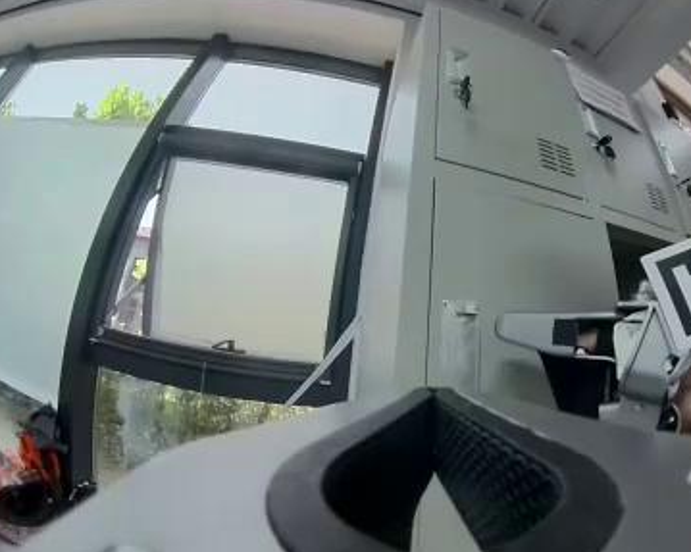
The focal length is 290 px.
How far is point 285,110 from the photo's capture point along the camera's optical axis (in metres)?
1.310

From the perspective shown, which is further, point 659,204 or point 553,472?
point 659,204

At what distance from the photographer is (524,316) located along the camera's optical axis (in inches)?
7.56

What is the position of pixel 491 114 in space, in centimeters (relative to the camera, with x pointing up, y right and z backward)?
(24.6, 20.8, -35.7)

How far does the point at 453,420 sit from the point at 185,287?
126.4 centimetres

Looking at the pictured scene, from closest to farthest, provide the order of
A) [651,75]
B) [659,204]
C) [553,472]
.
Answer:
[553,472], [659,204], [651,75]

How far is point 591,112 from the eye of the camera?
0.394m

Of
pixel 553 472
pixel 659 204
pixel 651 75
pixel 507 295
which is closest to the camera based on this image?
pixel 553 472

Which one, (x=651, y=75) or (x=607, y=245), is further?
(x=651, y=75)

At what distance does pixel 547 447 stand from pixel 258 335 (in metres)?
1.161

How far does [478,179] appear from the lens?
321 millimetres

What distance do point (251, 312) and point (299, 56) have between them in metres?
1.290

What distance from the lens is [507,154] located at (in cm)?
33.7

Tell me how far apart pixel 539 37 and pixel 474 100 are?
4.861ft

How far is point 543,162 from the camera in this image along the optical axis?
339 mm

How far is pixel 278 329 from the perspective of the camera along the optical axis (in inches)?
45.07

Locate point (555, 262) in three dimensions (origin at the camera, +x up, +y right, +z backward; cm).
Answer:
(1.3, 25.6, -29.6)

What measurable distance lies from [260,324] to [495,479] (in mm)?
1145

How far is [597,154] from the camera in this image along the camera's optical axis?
0.359m

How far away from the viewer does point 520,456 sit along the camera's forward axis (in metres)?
0.059

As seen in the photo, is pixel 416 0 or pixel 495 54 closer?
pixel 495 54

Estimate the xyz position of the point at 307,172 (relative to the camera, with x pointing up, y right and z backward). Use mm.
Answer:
(440, -178, -1235)

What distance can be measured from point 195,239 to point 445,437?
129.1cm
